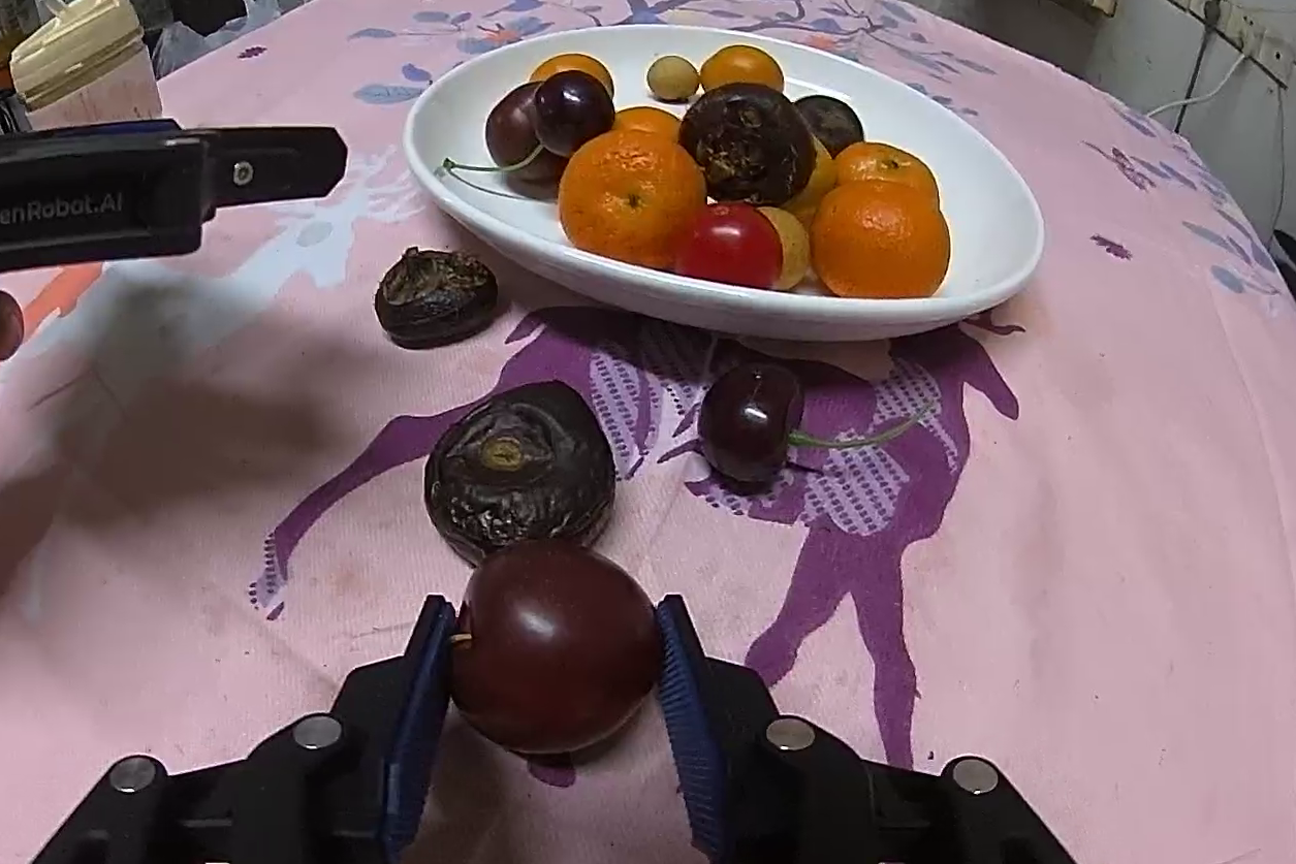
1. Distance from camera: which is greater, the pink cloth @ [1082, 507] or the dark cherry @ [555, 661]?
the pink cloth
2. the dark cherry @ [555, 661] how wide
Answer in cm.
3.7cm
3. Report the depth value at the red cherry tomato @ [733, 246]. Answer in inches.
6.0in
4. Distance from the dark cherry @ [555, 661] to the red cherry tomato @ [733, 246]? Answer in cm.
11.1cm
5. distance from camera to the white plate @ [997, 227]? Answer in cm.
19.3cm
